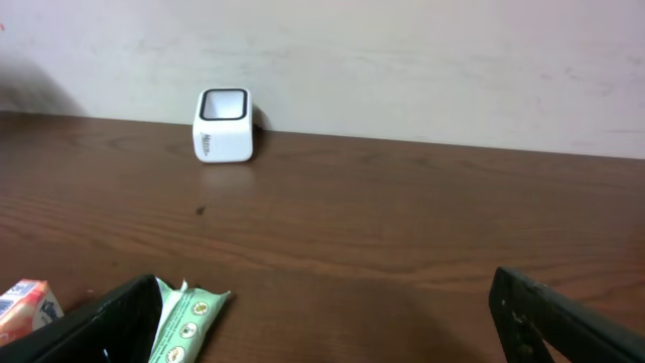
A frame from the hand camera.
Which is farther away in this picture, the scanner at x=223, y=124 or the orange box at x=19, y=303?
scanner
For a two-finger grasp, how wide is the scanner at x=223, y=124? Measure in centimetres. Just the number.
8.6
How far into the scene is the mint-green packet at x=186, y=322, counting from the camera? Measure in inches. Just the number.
9.5
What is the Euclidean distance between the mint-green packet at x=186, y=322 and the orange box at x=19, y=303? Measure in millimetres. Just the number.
111
